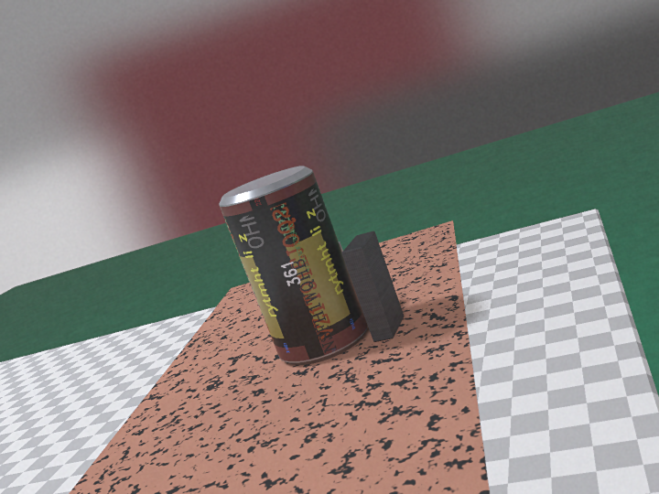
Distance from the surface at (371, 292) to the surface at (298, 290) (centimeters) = 4.7 cm
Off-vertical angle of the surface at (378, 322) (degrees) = 0°
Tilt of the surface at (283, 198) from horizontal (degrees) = 90°
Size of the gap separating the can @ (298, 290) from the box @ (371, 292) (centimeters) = 0.8 cm
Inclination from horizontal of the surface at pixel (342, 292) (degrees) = 90°
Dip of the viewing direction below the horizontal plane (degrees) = 13°
